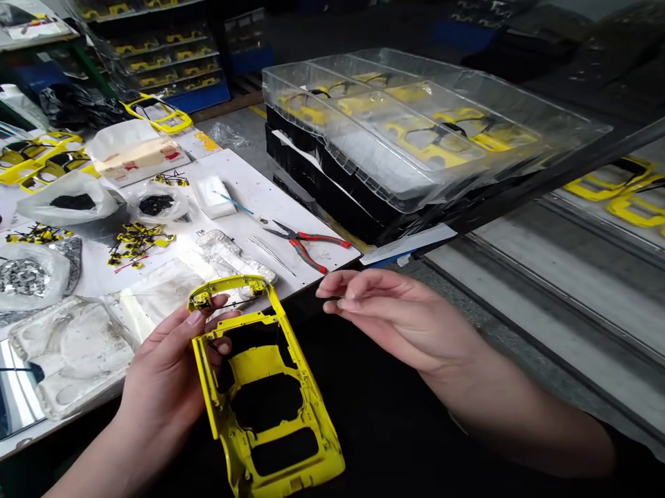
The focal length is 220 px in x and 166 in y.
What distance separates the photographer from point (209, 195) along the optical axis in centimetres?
38.4

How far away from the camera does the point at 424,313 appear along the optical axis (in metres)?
0.199

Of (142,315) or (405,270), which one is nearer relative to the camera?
(142,315)

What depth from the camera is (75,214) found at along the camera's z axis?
0.253 m

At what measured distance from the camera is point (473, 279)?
3.837 ft

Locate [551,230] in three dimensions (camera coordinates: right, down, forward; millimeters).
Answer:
(767, -85, 1007)

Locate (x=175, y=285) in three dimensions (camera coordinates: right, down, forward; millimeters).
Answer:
(-252, 78, 303)

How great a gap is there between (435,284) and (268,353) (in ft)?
3.883

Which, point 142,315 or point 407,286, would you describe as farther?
point 142,315

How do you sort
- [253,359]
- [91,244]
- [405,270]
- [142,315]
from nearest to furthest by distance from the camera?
[253,359] → [142,315] → [91,244] → [405,270]

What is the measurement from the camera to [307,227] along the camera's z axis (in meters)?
0.410

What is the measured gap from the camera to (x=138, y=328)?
253mm

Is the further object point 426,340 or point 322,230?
point 322,230

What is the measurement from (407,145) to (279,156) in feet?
1.337

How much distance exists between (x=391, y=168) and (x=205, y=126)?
1736mm

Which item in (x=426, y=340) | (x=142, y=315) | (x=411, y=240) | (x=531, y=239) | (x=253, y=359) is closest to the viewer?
(x=426, y=340)

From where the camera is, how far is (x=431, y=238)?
0.810m

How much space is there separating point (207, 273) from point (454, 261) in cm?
119.4

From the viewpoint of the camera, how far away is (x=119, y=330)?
24.0 cm

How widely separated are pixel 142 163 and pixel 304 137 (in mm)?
396

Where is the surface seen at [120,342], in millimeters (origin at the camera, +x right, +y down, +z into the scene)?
(-282, 168, 232)

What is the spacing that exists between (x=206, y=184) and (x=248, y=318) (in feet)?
1.172

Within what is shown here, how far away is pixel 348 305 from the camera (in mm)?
218
